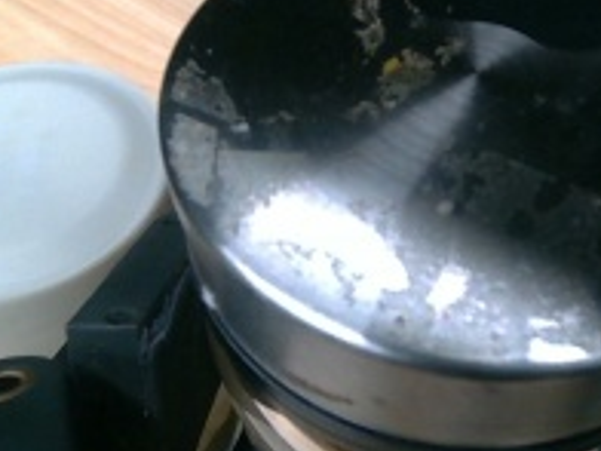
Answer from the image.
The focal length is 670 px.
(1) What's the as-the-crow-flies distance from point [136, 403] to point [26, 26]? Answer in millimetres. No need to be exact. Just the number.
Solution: 336
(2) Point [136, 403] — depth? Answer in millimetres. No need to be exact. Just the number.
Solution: 73
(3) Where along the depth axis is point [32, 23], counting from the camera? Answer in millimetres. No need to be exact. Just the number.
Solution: 361
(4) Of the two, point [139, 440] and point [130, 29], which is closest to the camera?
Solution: point [139, 440]
